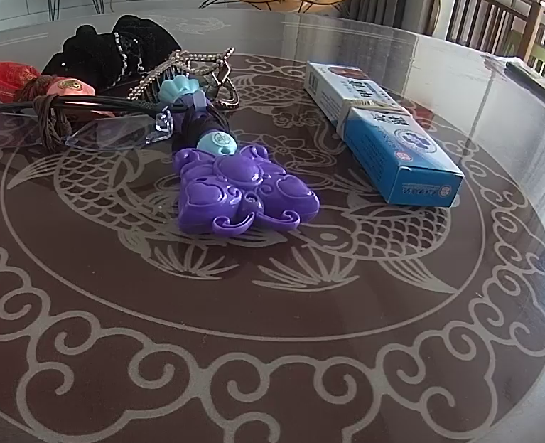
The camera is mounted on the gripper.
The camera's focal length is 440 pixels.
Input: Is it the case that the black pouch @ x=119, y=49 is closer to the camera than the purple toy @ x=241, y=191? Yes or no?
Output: No.
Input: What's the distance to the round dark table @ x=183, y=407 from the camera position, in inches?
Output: 4.2in.
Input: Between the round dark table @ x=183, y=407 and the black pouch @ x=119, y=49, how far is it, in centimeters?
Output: 21.1cm.
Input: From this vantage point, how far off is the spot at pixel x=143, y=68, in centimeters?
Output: 25.1cm.
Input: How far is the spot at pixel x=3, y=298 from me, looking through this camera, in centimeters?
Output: 12.2cm.
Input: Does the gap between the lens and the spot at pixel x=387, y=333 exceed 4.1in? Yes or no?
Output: Yes.
